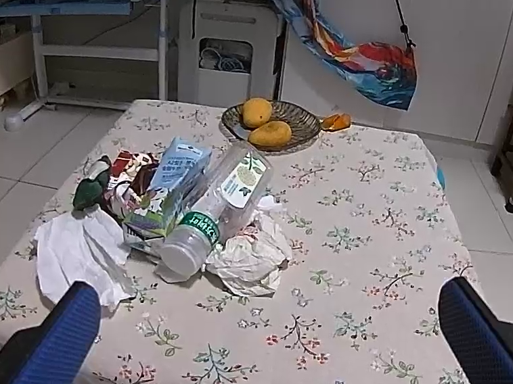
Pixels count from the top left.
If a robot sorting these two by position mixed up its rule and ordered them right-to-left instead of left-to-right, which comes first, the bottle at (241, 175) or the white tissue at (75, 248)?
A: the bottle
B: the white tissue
A
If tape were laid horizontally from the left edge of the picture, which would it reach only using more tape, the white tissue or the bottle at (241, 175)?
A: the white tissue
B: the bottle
B
